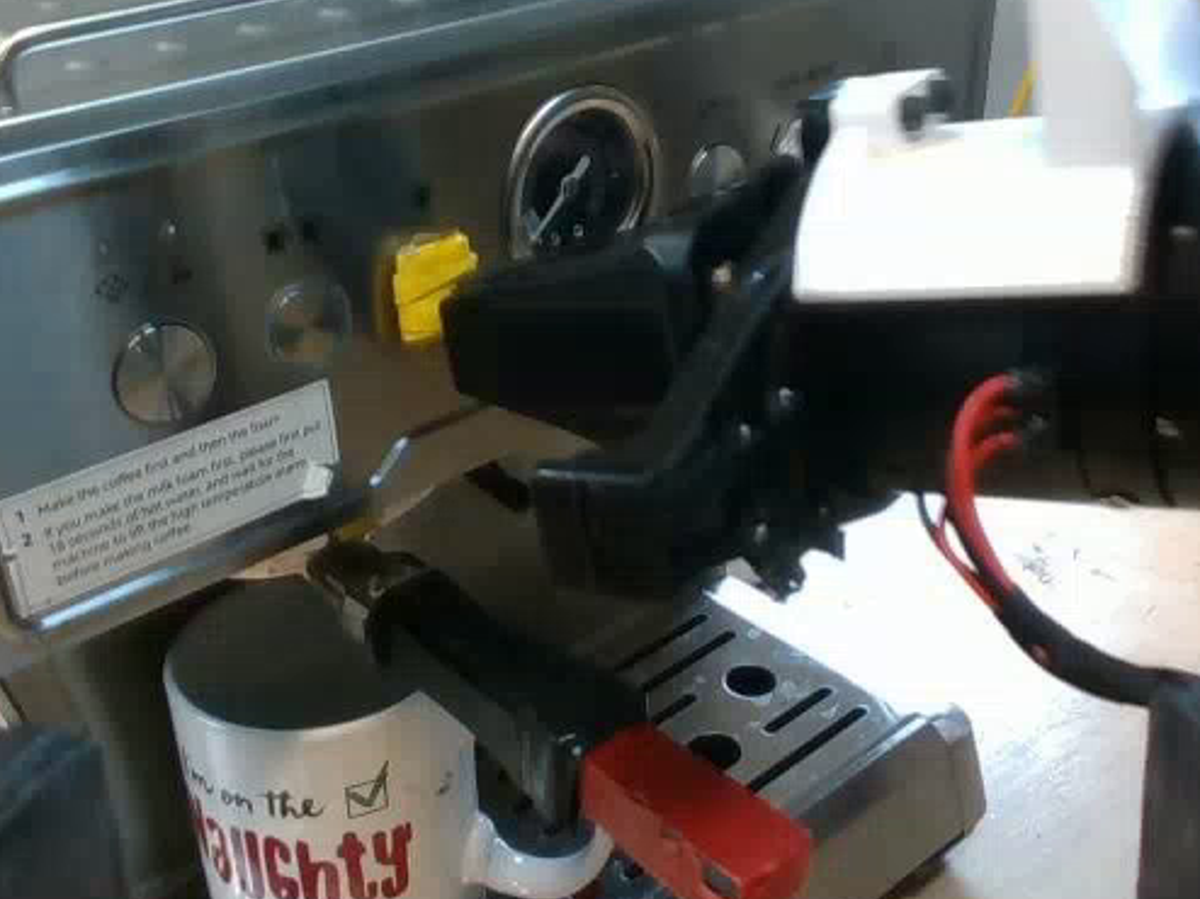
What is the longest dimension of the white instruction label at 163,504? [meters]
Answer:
~0.070 m.
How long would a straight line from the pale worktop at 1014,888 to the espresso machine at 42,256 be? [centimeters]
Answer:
~40.7 cm.
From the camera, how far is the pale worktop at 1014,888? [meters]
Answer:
~0.523 m.
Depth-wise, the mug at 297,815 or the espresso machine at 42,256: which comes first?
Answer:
The espresso machine.
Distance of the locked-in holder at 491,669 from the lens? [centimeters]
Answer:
~31.6 cm.
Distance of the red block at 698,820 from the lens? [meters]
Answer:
~0.281 m.
